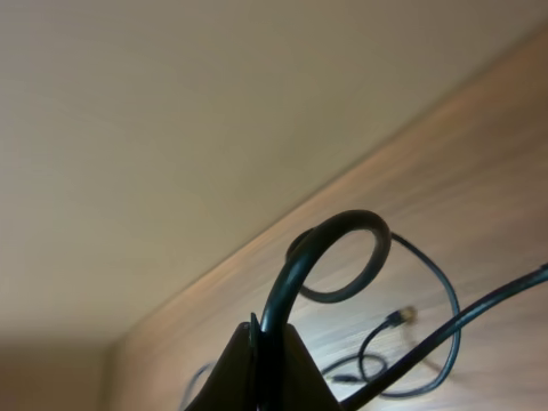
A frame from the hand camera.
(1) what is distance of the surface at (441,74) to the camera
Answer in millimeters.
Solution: Its depth is about 439 millimetres.
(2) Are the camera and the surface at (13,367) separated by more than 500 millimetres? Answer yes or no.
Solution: Yes
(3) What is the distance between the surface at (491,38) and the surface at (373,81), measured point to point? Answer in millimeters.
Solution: approx 130 millimetres
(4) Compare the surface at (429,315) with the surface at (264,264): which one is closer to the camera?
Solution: Should be the surface at (429,315).
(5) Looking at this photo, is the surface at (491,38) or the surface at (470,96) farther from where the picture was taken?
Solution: The farther one is the surface at (470,96).
